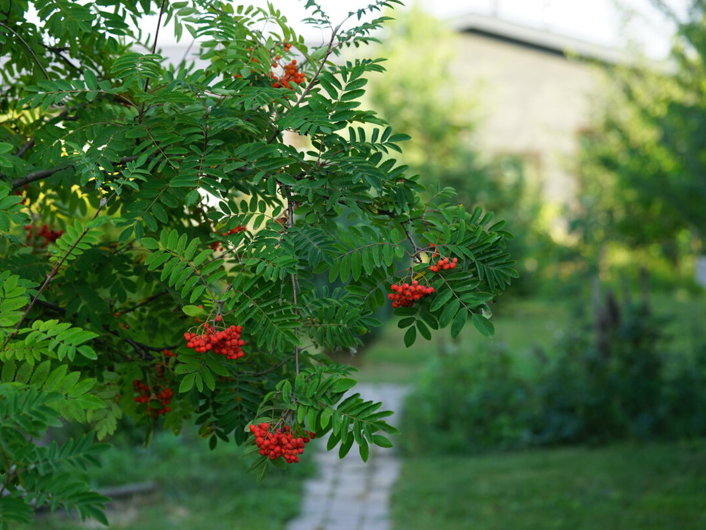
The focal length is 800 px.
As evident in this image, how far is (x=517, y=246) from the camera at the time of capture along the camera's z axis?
1279 centimetres

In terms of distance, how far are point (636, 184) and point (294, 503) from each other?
15.2 feet

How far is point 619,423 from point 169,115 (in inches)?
241

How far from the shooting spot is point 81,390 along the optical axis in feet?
5.83

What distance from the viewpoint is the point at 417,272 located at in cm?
193

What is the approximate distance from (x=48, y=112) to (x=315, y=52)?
0.88 metres

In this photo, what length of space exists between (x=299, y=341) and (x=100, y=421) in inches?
40.5

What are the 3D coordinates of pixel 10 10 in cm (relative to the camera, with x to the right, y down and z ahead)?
(-97, -72, 224)

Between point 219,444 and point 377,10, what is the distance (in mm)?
5280

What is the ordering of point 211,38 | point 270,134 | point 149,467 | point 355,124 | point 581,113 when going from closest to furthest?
point 270,134 → point 211,38 → point 149,467 → point 355,124 → point 581,113

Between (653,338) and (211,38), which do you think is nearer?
(211,38)

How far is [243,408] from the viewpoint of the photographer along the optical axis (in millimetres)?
2195

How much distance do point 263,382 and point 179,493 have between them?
413 cm

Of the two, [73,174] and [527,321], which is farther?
[527,321]

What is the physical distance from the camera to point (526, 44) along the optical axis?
17.5 metres

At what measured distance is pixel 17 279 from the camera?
1.87 metres

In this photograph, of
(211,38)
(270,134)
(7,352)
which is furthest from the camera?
(211,38)

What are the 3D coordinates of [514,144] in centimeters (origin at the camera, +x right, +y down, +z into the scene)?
(342, -255, 1703)

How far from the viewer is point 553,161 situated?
16276mm

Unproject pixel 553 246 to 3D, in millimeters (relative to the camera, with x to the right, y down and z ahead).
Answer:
(2251, -212, 9065)

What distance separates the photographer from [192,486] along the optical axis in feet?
20.2

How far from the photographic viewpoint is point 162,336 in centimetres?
254

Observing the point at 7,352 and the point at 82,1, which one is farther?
the point at 82,1
